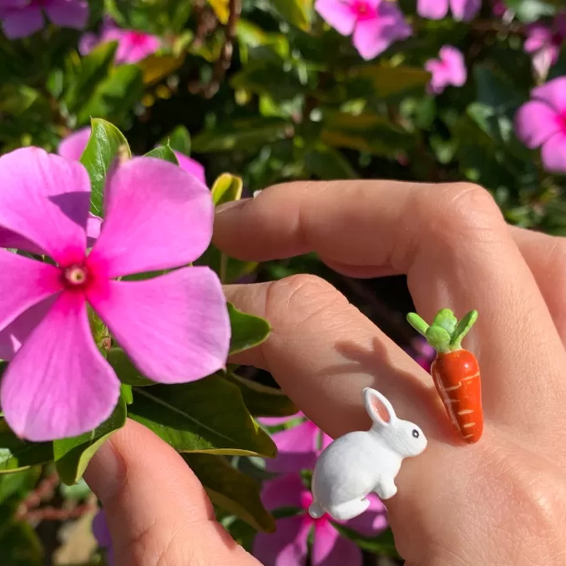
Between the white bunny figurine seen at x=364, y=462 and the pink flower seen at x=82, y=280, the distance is 5.4 cm.
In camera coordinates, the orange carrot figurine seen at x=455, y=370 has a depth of 16.1 cm.
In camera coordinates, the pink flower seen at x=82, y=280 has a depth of 15.0 cm.
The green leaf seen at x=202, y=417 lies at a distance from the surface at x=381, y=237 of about 7.4 cm.
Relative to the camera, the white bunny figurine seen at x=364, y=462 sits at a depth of 16.3 cm.
